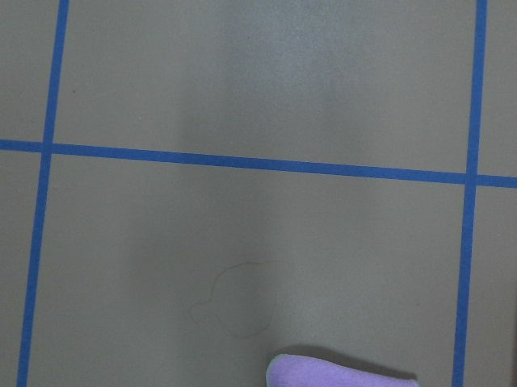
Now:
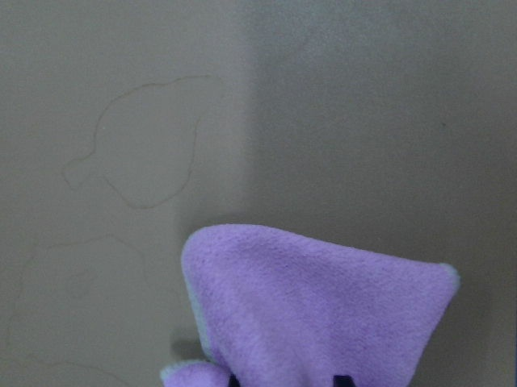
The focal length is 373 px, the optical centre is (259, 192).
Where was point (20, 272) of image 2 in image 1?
[155, 373]
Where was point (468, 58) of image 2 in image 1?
[430, 266]
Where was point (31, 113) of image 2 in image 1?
[169, 271]
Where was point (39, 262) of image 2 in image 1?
[169, 367]
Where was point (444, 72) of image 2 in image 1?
[417, 272]
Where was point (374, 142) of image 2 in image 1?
[378, 307]
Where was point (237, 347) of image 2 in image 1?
out of view
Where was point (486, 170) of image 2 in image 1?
[436, 327]
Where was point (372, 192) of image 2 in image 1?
[376, 335]
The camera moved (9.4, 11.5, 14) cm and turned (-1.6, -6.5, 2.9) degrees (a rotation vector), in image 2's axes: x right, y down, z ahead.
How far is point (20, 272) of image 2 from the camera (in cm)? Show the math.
In image 1: (155, 373)
Lens distortion: small
With the camera's turn undone = (155, 373) rotated by (1.6, 6.5, -2.9) degrees = (209, 360)
Shift in x = 209 − 20 = 189 px
Pixels from centre = 209 − 259 = -50 px
Depth = (focal length × move right − pixels from centre × move ahead) ÷ shift = (373 × 9.4 − (-50) × 14) ÷ 189 = (3506.2 − (-700)) ÷ 189 = 4206.2 ÷ 189 = 22.3 cm
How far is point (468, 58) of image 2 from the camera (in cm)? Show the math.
In image 1: (430, 266)
Lens distortion: small
With the camera's turn undone = (430, 266) rotated by (1.6, 6.5, -2.9) degrees = (487, 249)
Shift in y = 249 − 58 = 191 px
Pixels from centre = 249 − 192 = 57 px
Depth = (focal length × move down − pixels from centre × move ahead) ÷ shift = (373 × 11.5 − 57 × 14) ÷ 191 = (4289.5 − 798) ÷ 191 = 3491.5 ÷ 191 = 18.3 cm
